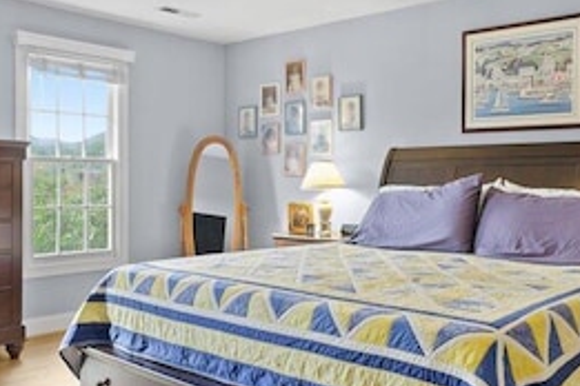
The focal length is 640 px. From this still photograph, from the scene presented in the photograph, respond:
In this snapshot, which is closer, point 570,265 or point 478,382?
point 478,382

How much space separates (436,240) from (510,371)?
198cm

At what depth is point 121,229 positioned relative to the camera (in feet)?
17.9

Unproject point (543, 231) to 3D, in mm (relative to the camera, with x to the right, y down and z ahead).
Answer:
(1295, 198, 3124)

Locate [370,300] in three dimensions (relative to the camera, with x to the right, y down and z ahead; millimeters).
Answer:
(267, 348, 2050)

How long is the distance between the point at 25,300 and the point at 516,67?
3.85m

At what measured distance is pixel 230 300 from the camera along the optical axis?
2350 millimetres

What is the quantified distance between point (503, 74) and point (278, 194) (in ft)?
7.59

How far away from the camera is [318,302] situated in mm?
2072

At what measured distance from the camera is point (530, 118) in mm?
3960

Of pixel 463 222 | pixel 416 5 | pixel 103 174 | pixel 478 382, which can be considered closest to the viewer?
pixel 478 382

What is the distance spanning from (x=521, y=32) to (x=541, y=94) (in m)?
0.43

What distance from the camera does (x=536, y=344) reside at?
1.72 meters

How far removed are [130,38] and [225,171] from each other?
1426 mm

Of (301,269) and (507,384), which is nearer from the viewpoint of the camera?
(507,384)

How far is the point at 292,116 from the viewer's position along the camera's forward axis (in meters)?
5.52

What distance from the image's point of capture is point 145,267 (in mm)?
2874

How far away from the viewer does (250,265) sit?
2.88 metres

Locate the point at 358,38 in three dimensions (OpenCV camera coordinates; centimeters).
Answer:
(56, -120, 498)

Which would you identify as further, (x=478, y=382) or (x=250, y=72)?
(x=250, y=72)

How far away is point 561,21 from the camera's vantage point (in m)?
3.79

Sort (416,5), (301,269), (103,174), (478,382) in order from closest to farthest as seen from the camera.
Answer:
(478,382) < (301,269) < (416,5) < (103,174)

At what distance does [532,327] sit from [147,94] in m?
4.46
